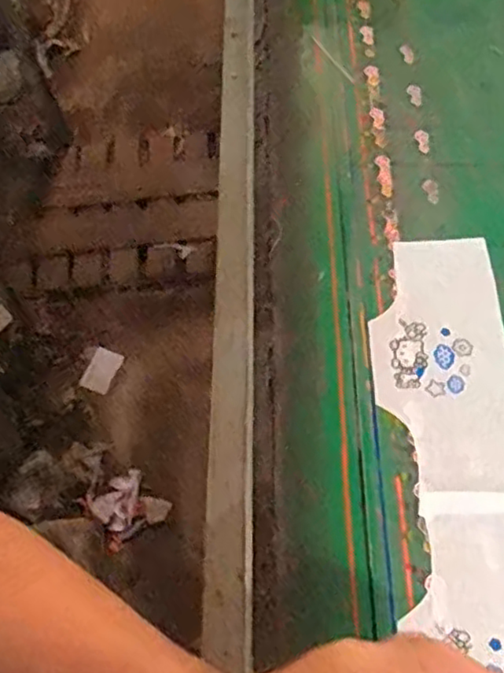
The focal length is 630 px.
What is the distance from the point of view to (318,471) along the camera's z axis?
0.58m

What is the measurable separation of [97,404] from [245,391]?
39.14 inches

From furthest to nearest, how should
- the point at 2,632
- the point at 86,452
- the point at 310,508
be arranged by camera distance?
the point at 86,452 > the point at 310,508 > the point at 2,632

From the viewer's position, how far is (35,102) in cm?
186.0

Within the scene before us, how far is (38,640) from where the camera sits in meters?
0.36

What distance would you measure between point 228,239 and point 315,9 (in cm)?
38.5

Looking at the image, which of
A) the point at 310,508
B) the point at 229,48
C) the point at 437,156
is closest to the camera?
the point at 310,508

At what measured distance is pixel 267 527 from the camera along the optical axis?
0.57 metres

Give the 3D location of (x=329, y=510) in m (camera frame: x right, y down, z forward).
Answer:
(0.069, 0.153, 0.565)

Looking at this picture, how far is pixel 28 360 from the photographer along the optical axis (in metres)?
1.56

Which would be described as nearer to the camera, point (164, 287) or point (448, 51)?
point (448, 51)

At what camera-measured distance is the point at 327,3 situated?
834 millimetres

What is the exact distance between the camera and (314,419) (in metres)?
0.60

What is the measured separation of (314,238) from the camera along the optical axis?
0.69 meters

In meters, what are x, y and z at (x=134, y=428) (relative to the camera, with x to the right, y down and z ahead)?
(-0.276, 0.214, 1.499)

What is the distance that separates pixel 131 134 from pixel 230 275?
1352 millimetres

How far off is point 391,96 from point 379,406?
40.6 cm

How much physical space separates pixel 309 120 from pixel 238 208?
188mm

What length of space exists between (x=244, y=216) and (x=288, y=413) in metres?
0.21

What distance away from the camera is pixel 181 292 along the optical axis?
63.42 inches

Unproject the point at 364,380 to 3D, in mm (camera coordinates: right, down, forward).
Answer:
(109, 42, 606)

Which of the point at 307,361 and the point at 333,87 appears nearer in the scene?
the point at 307,361
